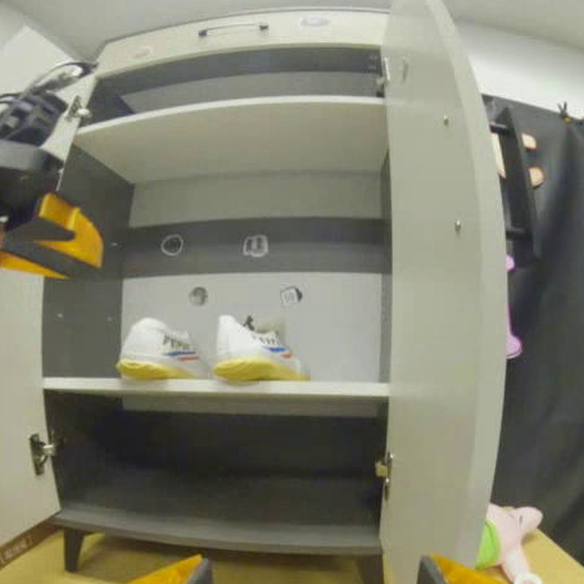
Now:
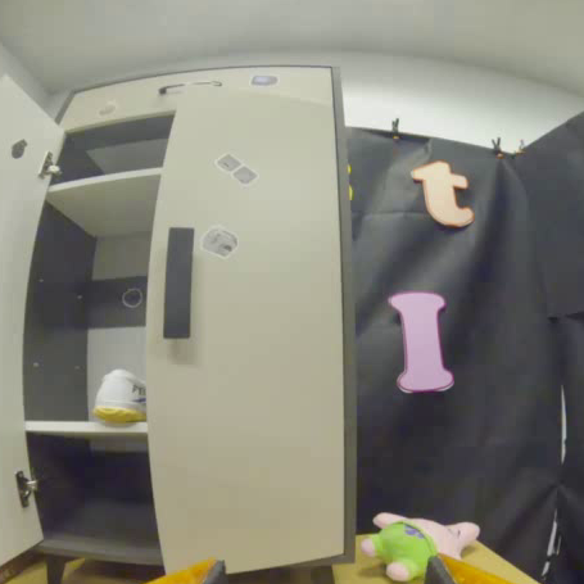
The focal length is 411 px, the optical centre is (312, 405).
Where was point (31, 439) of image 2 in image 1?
[49, 398]
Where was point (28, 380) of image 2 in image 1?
[50, 332]
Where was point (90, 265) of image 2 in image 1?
[127, 212]
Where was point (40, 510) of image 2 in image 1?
[57, 477]
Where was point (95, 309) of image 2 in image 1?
[131, 258]
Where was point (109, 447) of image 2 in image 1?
[142, 406]
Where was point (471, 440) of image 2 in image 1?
[535, 416]
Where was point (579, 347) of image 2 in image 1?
out of view
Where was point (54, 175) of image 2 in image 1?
[83, 117]
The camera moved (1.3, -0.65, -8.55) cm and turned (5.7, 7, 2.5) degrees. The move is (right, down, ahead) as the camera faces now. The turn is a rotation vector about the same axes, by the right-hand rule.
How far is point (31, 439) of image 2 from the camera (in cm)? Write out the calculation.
Same point in image 1: (49, 398)
Lens distortion: too large to triangulate
Estimated depth ≈ 54.2 cm
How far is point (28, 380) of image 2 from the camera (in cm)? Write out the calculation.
Same point in image 1: (50, 332)
Lens distortion: too large to triangulate
Estimated depth ≈ 54.9 cm
